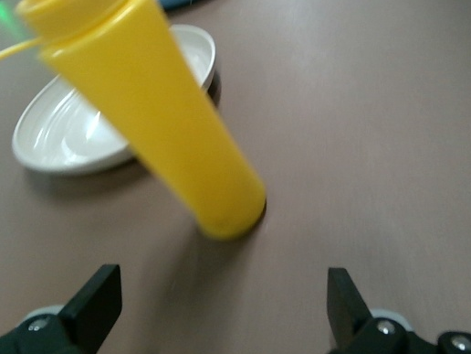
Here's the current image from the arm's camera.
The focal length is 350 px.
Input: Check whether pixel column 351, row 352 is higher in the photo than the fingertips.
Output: no
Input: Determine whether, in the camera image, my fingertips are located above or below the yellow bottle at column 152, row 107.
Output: below
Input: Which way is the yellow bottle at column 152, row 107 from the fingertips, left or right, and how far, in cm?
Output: 2.9 left
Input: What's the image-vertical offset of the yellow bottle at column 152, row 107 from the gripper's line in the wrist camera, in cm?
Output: 7.7 up
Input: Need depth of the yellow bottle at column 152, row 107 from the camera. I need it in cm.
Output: 14.3
